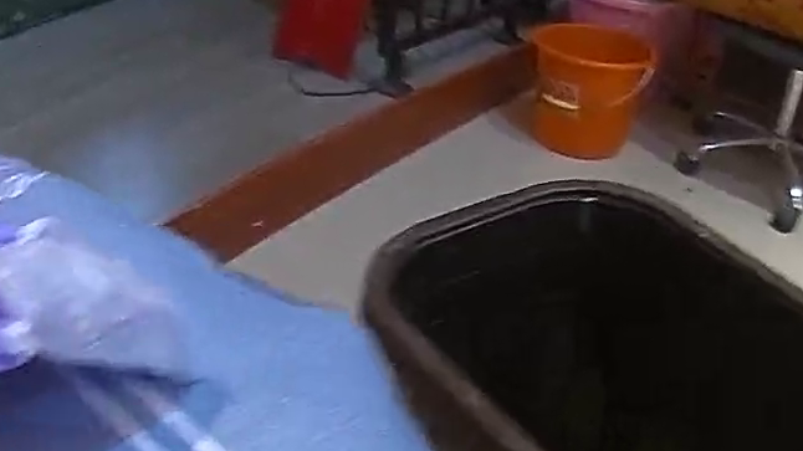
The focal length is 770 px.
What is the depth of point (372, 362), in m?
0.27
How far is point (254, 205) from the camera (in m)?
1.36
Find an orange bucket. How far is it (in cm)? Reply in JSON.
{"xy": [596, 71], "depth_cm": 157.4}
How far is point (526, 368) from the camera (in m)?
0.51
